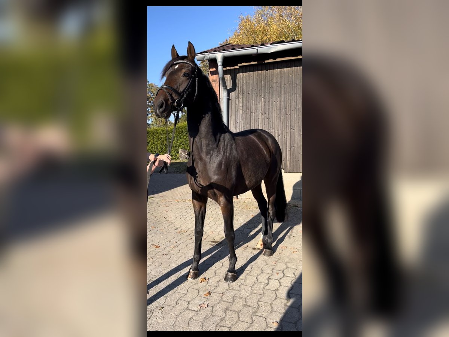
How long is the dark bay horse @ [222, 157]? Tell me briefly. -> 2.40 metres.
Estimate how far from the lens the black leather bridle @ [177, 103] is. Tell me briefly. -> 3.12 metres.
